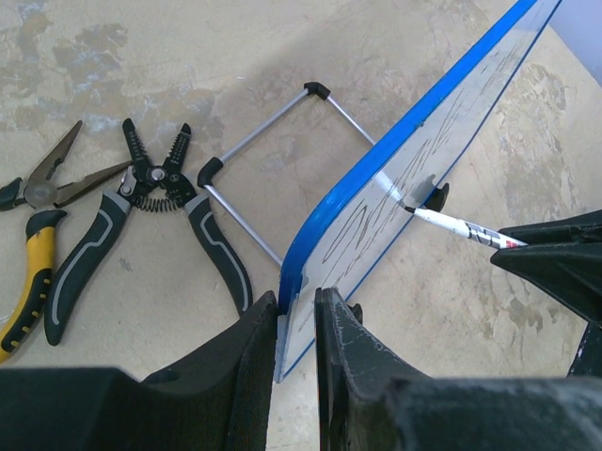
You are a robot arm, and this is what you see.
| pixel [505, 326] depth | 0.38m |
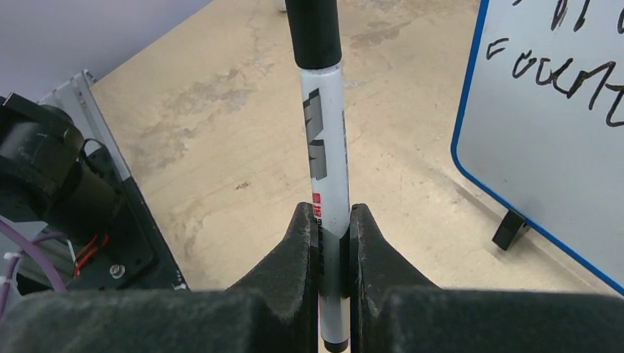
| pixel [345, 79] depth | 0.47m |
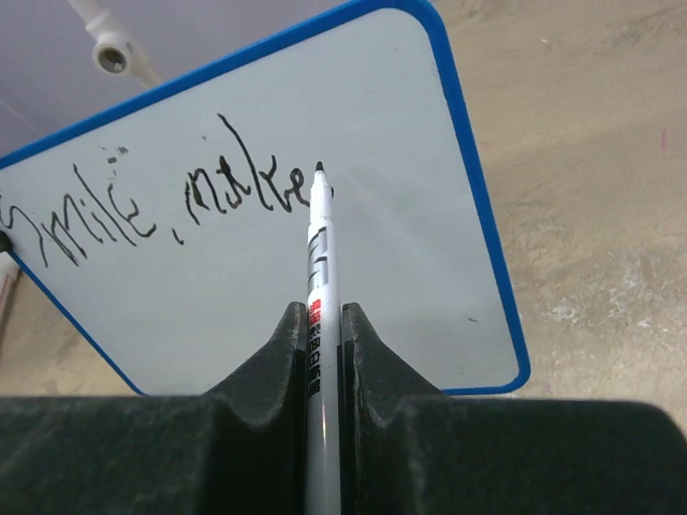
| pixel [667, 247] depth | 0.28m |
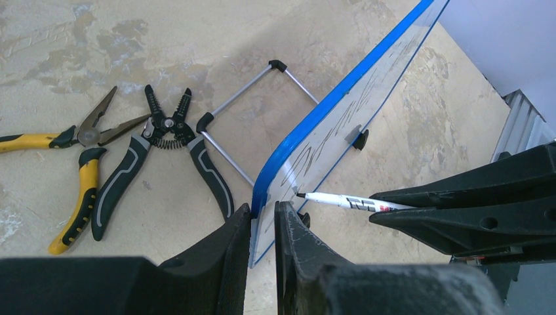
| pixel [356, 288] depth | 0.03m |
